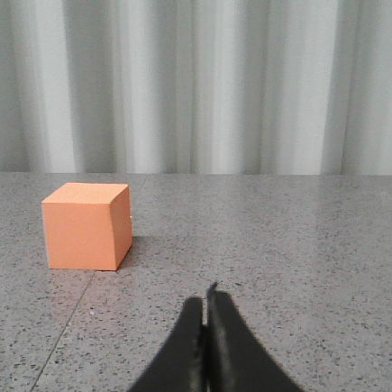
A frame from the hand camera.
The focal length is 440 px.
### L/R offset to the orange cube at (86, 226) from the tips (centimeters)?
Left by 10.1 centimeters

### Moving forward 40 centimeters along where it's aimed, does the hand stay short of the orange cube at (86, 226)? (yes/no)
No

